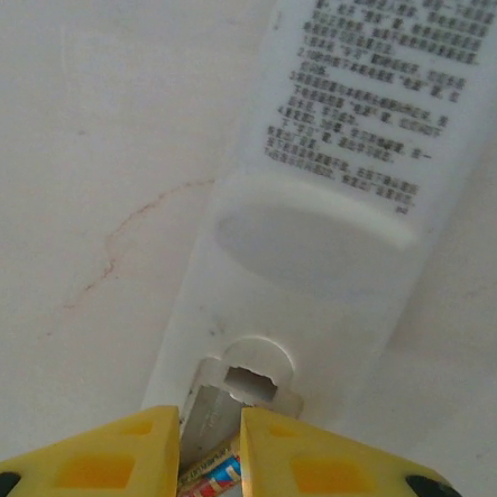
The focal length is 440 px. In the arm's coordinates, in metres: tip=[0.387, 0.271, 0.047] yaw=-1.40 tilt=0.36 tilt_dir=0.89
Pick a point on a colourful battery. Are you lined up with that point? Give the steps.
Colourful battery: at (213, 485)
Spot straight below the gripper: (221, 402)
Error right in the picture ~ -0.001 m
Error up in the picture ~ -0.019 m
Picture right, in the arm's axes = (cos(yaw), sin(yaw)) = (cos(-1.40), sin(-1.40)) = (0.170, -0.985)
Picture up, in the arm's axes = (-sin(yaw), cos(yaw)) = (0.985, 0.170)
Move = error right * picture right + error up * picture up = -0.001 * (0.170, -0.985) + (-0.019) * (0.985, 0.170) = (-0.019, -0.002) m
Goal = tip + move = (0.387, 0.271) + (-0.019, -0.002) = (0.368, 0.269) m
Distance to move = sqrt((-0.019)**2 + (-0.002)**2) = 0.019 m
Lined up (within 0.02 m)? 0.019 < 0.02, so yes
